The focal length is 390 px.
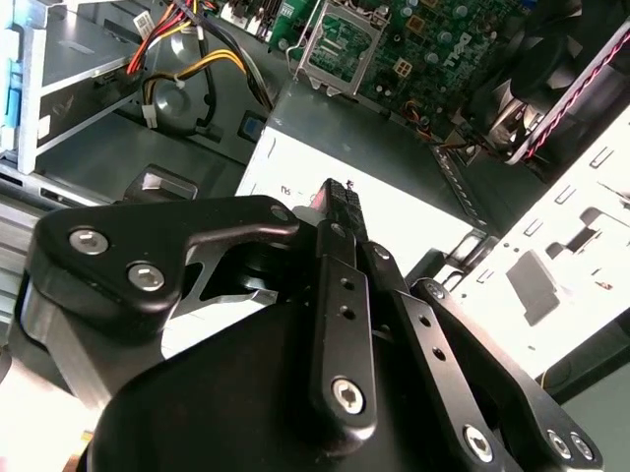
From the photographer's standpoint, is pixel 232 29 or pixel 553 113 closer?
pixel 553 113

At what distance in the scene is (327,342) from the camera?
0.236 ft

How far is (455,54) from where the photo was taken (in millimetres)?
298

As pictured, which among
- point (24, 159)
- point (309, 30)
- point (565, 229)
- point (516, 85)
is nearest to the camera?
point (24, 159)

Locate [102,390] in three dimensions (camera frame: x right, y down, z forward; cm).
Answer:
(-3.5, 2.6, 6.3)

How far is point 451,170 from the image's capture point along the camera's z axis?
295 mm

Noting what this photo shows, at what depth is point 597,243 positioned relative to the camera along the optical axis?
390mm

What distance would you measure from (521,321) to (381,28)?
0.38 metres

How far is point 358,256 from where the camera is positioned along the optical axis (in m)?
0.13

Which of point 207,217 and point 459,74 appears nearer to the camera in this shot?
point 207,217

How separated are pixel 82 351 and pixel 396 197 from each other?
174mm

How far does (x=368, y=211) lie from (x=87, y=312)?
6.62 inches

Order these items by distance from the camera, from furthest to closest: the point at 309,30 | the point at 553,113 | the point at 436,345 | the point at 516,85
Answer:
the point at 309,30 > the point at 516,85 > the point at 553,113 > the point at 436,345

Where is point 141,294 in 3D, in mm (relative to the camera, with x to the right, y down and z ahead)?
(-30, 11, 68)

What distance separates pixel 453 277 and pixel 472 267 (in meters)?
0.01

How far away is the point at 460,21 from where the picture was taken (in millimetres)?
286

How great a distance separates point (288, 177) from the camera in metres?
0.21

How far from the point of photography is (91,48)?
261 mm

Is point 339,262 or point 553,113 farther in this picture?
point 553,113

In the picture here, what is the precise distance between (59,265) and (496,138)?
23.9 cm

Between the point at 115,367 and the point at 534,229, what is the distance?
0.668 feet

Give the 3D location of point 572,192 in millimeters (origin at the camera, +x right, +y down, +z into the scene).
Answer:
(127, -21, 190)

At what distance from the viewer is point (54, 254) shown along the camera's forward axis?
0.07m
